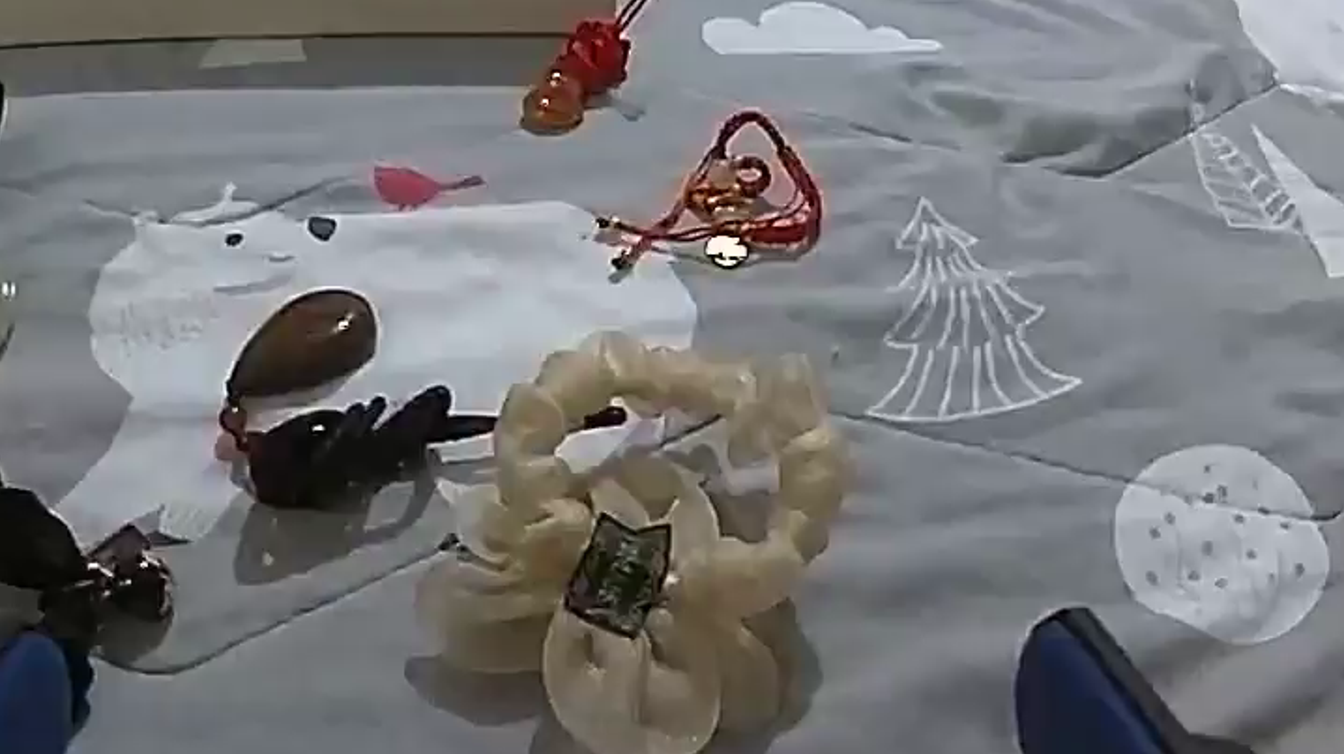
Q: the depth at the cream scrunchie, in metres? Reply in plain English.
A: 0.187 m, roughly.
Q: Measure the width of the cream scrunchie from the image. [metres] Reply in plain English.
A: About 0.057 m.
